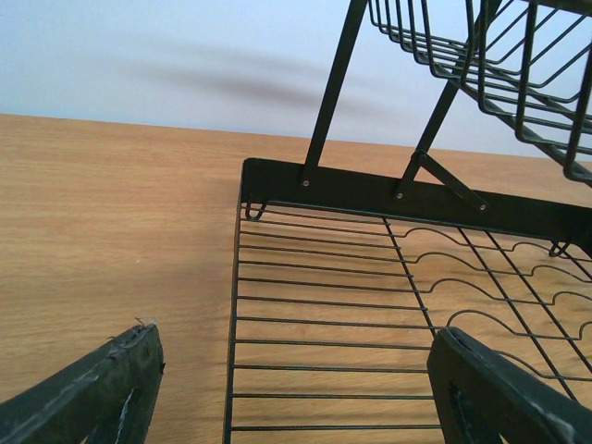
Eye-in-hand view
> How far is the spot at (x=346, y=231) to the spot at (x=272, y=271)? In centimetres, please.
10.3 centimetres
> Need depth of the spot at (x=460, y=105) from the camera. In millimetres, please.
572 millimetres
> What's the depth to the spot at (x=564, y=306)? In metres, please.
0.361 metres
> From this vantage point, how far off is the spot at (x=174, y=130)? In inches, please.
18.7 inches
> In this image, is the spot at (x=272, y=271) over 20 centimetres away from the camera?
yes
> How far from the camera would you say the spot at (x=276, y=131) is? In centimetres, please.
52.6 centimetres
